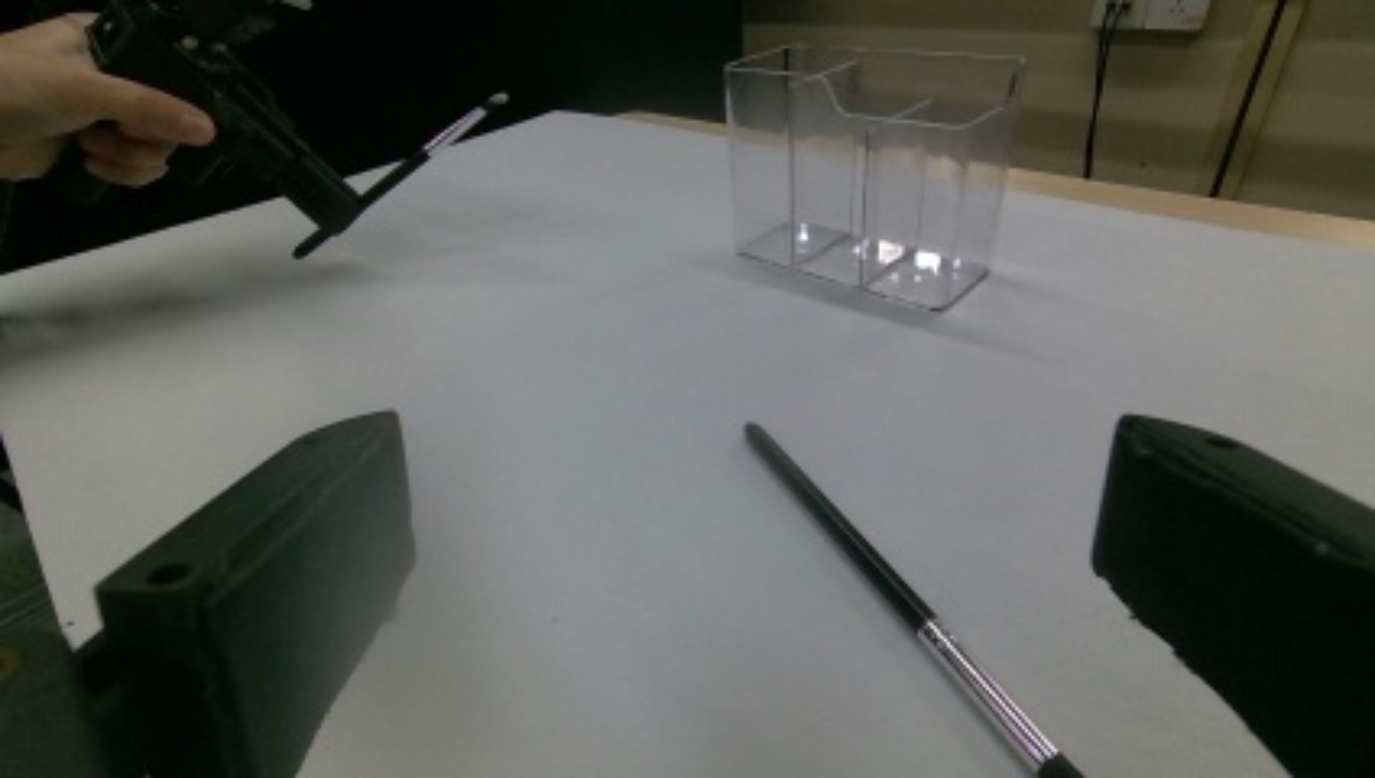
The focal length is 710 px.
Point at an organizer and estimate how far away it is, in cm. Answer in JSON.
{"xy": [870, 128], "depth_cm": 30.3}
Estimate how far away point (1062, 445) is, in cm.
24.4
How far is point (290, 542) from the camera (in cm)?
6.4
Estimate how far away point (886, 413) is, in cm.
26.8
